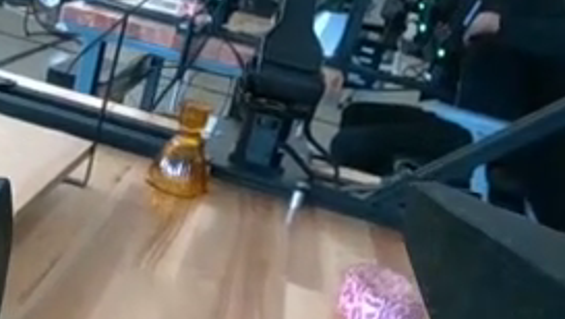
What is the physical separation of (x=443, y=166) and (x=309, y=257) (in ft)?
0.769

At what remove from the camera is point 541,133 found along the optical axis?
80.9 centimetres

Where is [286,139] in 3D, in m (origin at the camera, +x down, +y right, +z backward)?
(-0.024, 0.002, -0.790)

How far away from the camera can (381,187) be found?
819 mm

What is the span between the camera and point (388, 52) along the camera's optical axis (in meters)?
2.457

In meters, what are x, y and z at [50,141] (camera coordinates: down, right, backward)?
(-0.016, -0.218, -0.607)

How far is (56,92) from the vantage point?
885 mm

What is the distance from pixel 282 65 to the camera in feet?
2.432

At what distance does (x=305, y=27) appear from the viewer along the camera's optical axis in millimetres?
738

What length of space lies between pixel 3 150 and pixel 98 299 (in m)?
0.176

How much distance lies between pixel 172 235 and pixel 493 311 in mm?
534

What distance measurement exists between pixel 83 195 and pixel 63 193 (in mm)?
21

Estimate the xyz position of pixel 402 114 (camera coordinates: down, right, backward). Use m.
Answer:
(-0.177, 0.447, -2.721)

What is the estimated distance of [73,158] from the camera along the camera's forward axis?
0.583 m

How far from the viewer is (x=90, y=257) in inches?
20.53

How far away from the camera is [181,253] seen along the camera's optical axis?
1.909ft
